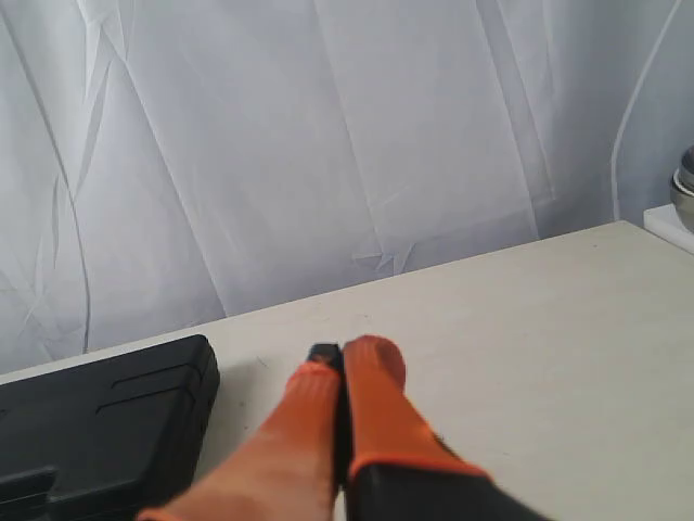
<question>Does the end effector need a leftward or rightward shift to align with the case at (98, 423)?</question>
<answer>Left for the case at (98, 423).</answer>
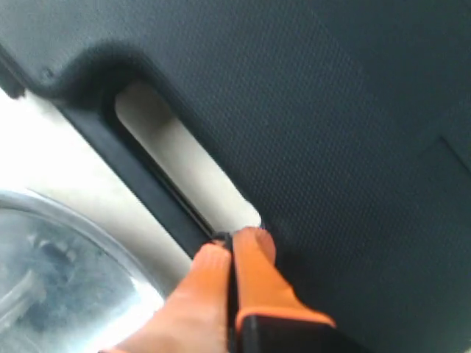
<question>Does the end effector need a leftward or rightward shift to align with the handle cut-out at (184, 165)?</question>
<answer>Left for the handle cut-out at (184, 165).</answer>
